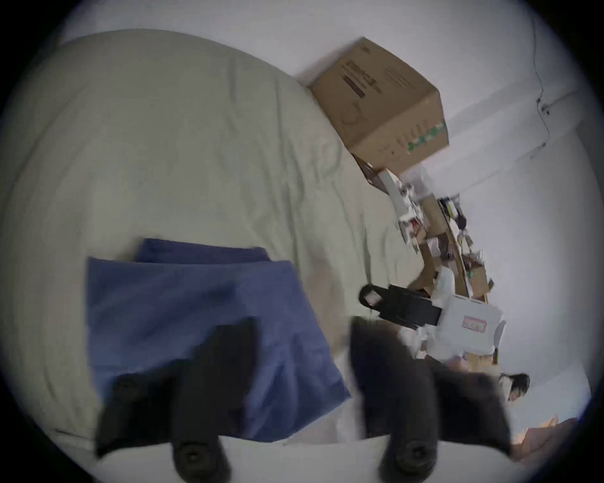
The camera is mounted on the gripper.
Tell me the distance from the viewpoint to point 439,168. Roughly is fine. About 206 centimeters
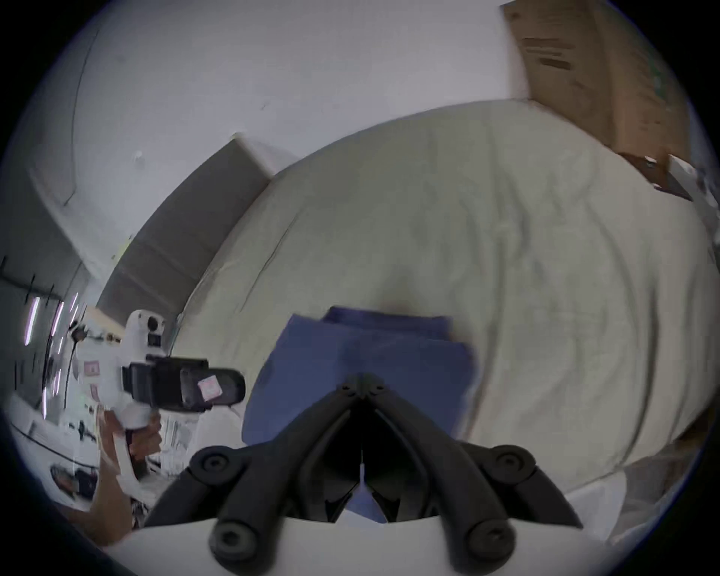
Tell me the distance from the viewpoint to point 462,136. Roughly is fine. About 44 centimeters
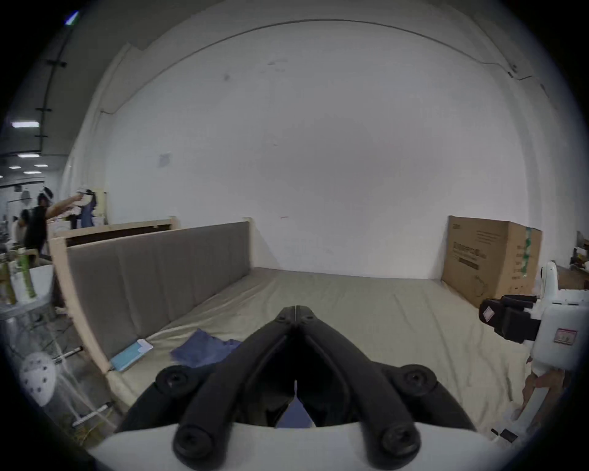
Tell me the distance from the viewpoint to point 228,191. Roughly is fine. About 131 centimeters
